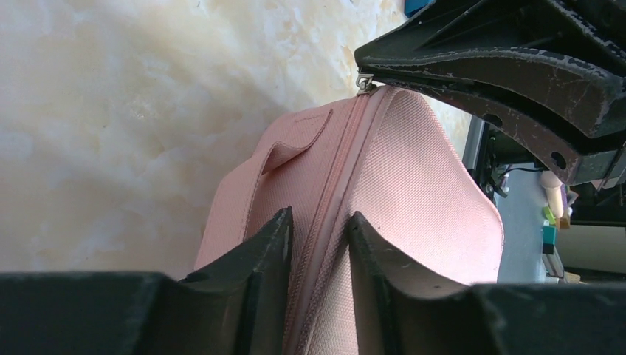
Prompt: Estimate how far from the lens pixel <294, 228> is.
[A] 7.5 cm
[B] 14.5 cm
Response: [B] 14.5 cm

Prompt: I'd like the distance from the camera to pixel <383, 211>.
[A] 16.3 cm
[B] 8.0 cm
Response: [A] 16.3 cm

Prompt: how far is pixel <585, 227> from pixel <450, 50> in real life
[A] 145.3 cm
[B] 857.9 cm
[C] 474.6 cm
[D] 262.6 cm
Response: [C] 474.6 cm

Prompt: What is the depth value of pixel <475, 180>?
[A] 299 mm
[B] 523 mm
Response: [B] 523 mm

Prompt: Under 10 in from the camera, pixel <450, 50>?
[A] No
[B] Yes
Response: [B] Yes

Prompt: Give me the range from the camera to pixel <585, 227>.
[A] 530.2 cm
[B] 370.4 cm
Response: [B] 370.4 cm

